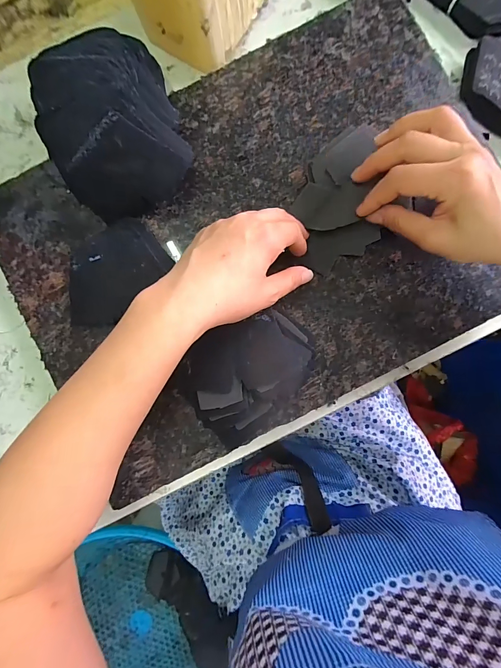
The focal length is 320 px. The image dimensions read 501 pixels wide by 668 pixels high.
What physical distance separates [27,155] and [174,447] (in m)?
0.362

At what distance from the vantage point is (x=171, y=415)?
1.063ft

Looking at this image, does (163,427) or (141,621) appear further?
(141,621)

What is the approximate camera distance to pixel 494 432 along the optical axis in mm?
762

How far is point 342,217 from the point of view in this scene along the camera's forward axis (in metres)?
0.305

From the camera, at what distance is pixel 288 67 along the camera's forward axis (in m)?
0.337

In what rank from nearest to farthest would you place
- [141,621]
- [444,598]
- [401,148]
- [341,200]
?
1. [444,598]
2. [401,148]
3. [341,200]
4. [141,621]

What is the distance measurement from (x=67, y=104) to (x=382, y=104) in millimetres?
294

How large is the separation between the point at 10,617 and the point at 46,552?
1.21 inches

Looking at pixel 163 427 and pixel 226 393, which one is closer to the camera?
pixel 226 393

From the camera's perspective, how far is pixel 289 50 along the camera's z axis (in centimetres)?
33.7

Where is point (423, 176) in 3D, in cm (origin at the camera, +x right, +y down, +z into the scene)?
(13.0, -11.8, 24.5)

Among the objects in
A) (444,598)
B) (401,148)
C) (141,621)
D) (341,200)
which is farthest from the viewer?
(141,621)

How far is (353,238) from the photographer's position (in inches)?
12.55

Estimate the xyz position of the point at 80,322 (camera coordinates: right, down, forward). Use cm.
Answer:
(-17.2, -1.1, 32.8)

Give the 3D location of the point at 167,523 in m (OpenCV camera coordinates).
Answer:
(-0.133, 0.301, 0.518)

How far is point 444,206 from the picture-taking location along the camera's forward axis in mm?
247

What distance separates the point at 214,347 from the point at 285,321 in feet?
0.253

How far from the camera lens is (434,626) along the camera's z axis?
0.637 feet

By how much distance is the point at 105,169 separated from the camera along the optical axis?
11.29 inches

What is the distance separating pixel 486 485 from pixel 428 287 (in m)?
0.766

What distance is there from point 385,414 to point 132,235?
0.373 metres
